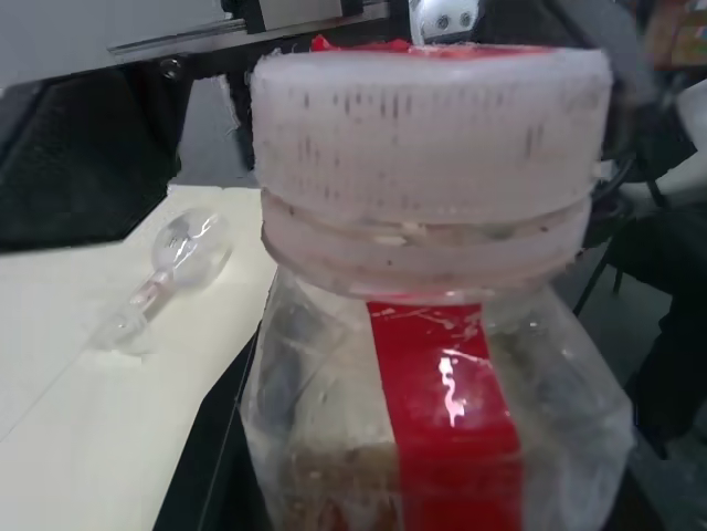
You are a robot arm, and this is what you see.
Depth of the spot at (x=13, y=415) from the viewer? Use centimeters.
30.7 centimeters

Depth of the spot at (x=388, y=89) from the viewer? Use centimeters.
5.6 centimeters

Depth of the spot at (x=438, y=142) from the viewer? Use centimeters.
5.8 centimeters

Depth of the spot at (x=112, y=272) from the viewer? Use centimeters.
43.4 centimeters

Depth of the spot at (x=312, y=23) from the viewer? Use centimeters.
10.8 centimeters

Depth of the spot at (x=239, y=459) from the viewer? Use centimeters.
6.1 centimeters

